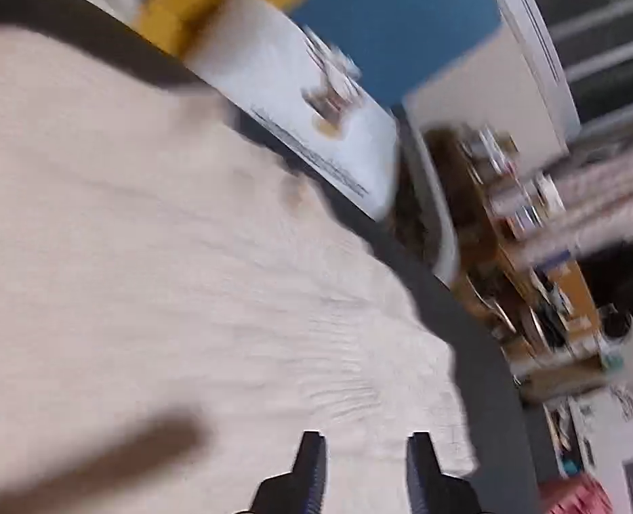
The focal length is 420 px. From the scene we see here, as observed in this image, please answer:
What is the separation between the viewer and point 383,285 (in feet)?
1.217

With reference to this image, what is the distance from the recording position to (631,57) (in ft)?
3.890

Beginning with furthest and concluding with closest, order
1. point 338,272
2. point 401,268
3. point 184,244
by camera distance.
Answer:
point 401,268, point 338,272, point 184,244

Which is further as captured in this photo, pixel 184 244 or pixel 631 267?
pixel 631 267

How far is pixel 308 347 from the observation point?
24.9cm

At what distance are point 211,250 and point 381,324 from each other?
0.169 m

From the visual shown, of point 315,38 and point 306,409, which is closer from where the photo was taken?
point 306,409

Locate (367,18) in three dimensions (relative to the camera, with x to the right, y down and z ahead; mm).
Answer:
(92, -521, 792)

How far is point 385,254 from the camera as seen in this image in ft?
1.570

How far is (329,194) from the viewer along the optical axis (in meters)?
0.423

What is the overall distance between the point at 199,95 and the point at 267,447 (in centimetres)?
23.5

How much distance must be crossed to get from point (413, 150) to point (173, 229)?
79.3cm

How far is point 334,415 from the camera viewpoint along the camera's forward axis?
239mm

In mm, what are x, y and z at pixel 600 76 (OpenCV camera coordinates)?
(1131, -825, 1337)

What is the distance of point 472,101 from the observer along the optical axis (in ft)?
4.205

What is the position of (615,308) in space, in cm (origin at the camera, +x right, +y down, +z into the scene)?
(183.3, 24.6, 208.6)

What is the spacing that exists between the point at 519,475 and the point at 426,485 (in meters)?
0.604

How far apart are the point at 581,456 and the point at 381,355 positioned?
2.579 metres

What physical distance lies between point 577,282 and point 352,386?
214.3cm

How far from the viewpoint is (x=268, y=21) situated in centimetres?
67.3

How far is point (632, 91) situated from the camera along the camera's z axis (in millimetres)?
1319

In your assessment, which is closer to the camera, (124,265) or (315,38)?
(124,265)

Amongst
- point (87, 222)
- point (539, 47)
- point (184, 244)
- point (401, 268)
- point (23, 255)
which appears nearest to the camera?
point (23, 255)
